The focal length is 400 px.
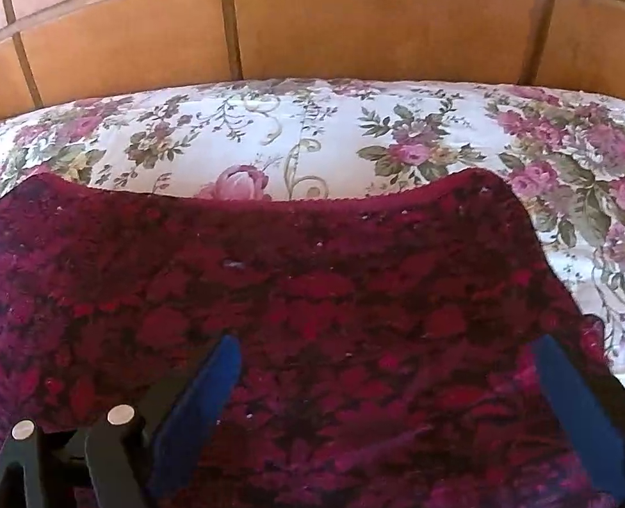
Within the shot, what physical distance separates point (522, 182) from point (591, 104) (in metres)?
0.219

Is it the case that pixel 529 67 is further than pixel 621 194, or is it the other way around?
pixel 529 67

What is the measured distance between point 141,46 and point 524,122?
0.492 meters

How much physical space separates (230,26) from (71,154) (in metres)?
0.244

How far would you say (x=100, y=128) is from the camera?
1.264 ft

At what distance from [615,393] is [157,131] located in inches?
15.96

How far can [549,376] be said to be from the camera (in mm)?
95

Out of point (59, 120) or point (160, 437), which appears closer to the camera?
point (160, 437)

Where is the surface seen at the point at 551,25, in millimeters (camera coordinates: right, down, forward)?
(286, -285, 363)

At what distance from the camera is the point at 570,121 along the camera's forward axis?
33.6 cm

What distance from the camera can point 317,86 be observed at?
401 mm

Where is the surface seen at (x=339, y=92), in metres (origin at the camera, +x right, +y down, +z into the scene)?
(0.024, -0.167, 0.387)

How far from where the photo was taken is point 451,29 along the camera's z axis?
1.305 feet

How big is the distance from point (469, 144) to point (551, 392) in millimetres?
275

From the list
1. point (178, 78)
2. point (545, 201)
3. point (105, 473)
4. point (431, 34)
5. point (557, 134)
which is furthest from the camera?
point (178, 78)

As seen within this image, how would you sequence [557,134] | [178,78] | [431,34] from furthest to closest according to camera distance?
1. [178,78]
2. [431,34]
3. [557,134]

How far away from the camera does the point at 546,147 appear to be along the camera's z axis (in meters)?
0.316

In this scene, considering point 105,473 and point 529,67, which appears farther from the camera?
point 529,67

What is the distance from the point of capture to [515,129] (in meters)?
0.329

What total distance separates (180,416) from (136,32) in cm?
53.0

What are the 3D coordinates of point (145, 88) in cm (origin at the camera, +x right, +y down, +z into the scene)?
(-25.2, -23.0, 50.3)

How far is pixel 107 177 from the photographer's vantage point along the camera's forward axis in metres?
0.328

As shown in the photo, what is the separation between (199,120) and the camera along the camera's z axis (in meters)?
0.366
